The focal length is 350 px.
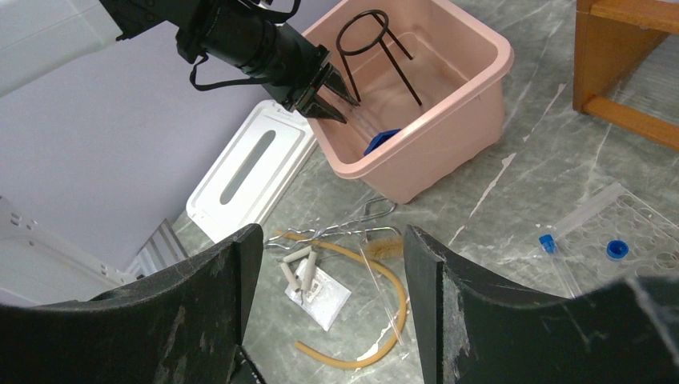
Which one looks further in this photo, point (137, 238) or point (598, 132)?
point (137, 238)

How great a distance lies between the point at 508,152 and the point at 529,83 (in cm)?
10.9

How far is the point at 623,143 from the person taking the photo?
1.235 ft

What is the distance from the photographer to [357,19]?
0.509 metres

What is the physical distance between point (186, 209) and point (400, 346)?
539 mm

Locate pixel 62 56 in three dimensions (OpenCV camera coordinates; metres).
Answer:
(-0.209, -0.099, 0.253)

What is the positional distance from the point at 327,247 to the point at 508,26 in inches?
17.03

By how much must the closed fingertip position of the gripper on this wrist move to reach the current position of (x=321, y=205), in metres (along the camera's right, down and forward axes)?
(-0.033, 0.005, 0.400)

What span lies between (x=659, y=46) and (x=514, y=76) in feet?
0.502

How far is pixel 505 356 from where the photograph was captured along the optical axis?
0.203ft

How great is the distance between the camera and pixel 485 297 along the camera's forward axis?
70 mm

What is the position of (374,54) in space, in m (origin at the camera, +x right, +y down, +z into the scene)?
(0.048, -0.226, 0.578)

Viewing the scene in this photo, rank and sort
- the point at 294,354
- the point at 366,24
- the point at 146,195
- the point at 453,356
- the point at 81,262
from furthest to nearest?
the point at 146,195 → the point at 366,24 → the point at 294,354 → the point at 81,262 → the point at 453,356

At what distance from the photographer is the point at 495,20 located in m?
0.544

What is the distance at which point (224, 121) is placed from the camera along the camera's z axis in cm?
73.3

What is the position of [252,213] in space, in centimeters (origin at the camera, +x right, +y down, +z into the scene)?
(-16.0, 3.9, 59.8)

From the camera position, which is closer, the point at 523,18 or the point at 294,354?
the point at 294,354

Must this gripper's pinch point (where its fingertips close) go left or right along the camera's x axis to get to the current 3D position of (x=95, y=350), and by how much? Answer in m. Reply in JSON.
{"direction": "left", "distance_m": 0.032}

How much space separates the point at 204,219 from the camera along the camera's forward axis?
0.656 metres

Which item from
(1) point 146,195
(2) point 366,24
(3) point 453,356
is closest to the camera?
(3) point 453,356

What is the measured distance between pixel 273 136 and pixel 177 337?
0.611m

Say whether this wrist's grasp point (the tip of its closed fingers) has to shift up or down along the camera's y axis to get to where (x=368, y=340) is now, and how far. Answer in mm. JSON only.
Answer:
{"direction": "down", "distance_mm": 162}

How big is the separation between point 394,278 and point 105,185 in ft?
1.826

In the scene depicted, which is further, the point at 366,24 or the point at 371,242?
the point at 366,24

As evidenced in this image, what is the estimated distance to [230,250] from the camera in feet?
0.387

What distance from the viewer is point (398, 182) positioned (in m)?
0.414

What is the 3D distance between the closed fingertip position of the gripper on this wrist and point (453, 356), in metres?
0.075
